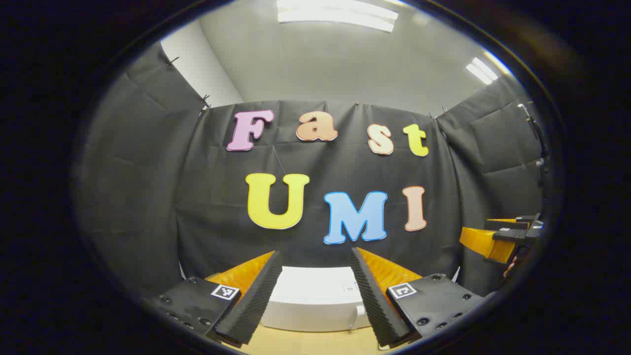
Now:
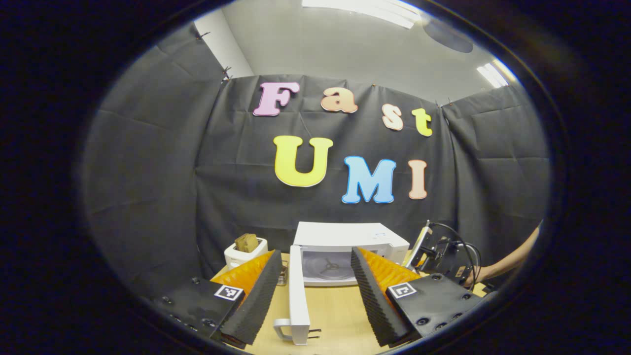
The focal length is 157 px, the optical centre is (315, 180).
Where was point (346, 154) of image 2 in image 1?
[326, 190]
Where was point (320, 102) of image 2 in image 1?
[296, 131]
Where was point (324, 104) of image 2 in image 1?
[300, 133]
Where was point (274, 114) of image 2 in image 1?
[247, 148]
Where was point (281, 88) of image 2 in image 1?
[254, 118]
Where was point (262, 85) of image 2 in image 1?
[236, 115]
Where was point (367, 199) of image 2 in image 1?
[353, 238]
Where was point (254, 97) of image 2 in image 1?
[228, 130]
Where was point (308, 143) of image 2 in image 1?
[282, 181]
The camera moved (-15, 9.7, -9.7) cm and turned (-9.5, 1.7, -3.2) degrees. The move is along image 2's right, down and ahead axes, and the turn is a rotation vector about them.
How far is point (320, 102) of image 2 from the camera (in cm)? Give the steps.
In image 1: (296, 131)
Lens distortion: too large to triangulate
Depth ≈ 91.7 cm
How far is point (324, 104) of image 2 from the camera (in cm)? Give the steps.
In image 1: (300, 133)
Lens distortion: too large to triangulate
Depth ≈ 91.7 cm
